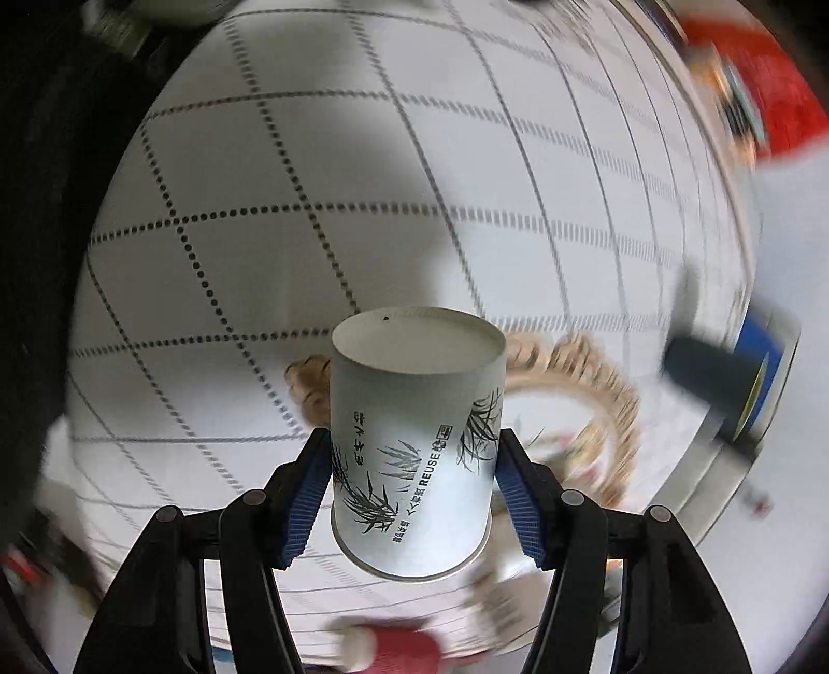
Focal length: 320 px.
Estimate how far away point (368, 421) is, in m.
0.085
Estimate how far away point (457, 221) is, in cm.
15.4
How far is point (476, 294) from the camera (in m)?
0.171
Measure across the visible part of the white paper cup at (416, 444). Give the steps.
True size ≈ 5.2 cm
Endpoints: (331, 442), (496, 446)
Apparent size = √((496 − 331)² + (446 − 442)²) = 165 px
